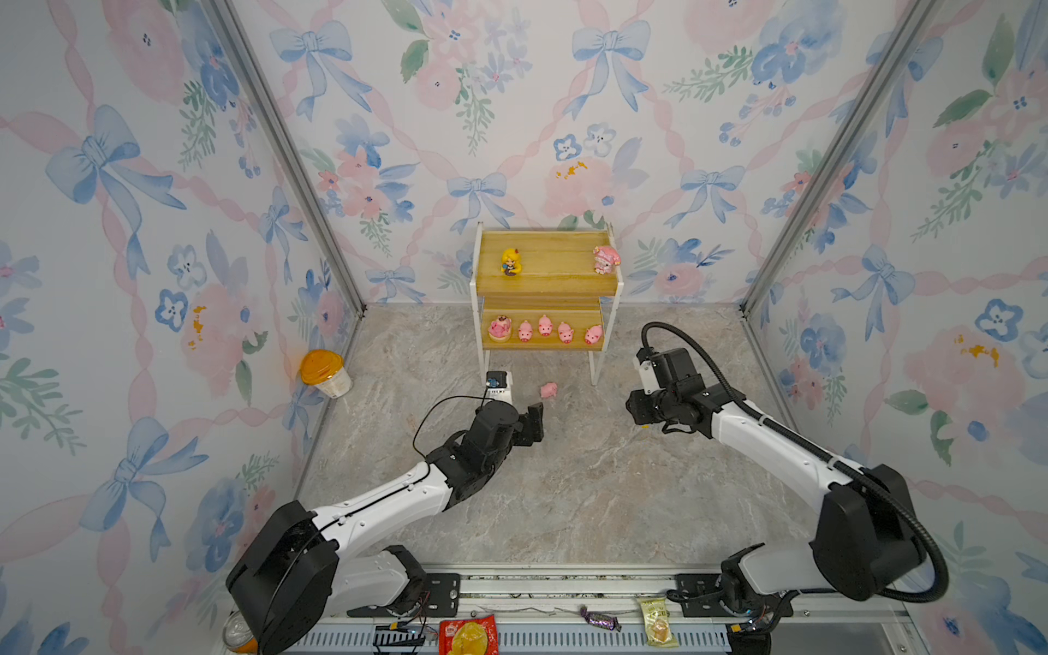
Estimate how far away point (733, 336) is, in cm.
116.7
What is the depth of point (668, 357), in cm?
68.6
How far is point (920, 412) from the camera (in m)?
0.714
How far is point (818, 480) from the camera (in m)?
0.464
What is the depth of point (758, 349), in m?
1.181
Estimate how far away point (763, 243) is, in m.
1.101
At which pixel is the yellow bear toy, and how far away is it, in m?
(511, 256), 0.787 m
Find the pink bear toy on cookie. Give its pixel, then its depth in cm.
(499, 329), 92.4 cm
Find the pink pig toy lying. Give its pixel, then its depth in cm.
(565, 333), 92.8 cm
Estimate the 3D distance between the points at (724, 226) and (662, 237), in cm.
15.5
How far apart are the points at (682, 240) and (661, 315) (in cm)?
22.8
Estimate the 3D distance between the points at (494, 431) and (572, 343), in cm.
37.7
